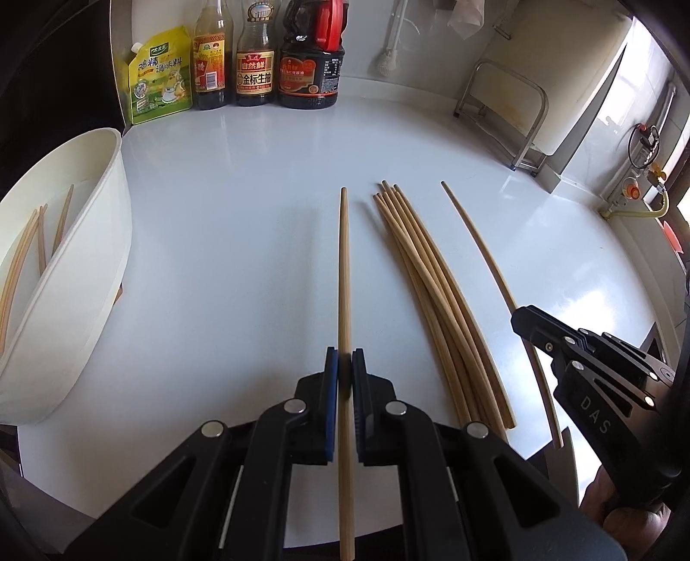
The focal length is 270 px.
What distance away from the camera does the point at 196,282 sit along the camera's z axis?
0.534ft

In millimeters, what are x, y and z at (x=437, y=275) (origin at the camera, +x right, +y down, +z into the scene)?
(72, -11, 196)

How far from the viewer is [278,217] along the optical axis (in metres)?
0.206

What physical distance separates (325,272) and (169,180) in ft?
0.662

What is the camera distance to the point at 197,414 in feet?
0.395

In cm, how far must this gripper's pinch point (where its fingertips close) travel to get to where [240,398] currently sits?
6.3

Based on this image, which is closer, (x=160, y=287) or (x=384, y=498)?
(x=384, y=498)

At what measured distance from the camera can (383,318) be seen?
17.2 cm

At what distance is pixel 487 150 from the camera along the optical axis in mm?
385

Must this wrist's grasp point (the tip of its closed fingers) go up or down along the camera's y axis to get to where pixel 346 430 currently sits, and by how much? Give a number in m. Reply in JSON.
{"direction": "down", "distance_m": 0.030}

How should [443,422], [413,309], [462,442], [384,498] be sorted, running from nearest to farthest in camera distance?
1. [462,442]
2. [384,498]
3. [443,422]
4. [413,309]

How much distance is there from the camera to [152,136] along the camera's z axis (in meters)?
0.269

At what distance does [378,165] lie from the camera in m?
0.272

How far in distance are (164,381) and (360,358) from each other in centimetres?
11.9

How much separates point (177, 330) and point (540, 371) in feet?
0.777

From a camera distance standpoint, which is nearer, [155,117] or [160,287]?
[160,287]

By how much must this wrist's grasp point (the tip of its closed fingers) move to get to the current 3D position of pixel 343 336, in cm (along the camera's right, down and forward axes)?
(0.0, -1.1, 0.2)

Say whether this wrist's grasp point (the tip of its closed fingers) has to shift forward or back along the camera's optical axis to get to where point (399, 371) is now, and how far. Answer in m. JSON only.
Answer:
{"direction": "forward", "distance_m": 0.024}

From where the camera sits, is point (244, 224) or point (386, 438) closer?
point (386, 438)

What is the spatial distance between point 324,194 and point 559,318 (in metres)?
0.266

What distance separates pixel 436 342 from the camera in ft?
0.549

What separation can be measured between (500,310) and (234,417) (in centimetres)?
21.1

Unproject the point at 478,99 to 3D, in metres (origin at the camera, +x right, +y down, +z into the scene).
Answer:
(0.278, -0.394, 0.389)

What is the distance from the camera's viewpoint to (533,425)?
0.143 meters

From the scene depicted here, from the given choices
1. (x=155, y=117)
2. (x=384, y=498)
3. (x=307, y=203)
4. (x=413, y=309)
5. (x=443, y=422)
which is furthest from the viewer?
(x=155, y=117)

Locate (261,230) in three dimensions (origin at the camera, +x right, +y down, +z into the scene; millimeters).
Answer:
(-65, -46, 196)

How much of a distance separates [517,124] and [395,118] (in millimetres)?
224
